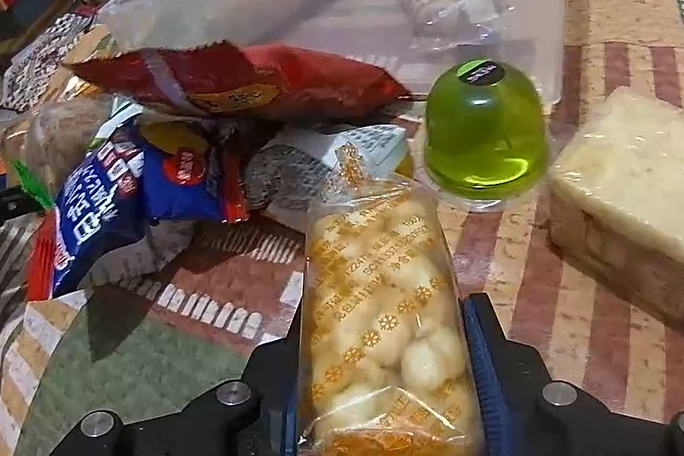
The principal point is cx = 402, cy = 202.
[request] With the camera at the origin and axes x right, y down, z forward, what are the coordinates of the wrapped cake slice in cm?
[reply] 7.6, 0.1, 10.7
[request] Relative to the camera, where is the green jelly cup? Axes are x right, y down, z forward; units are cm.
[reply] 3.2, -2.1, 15.4
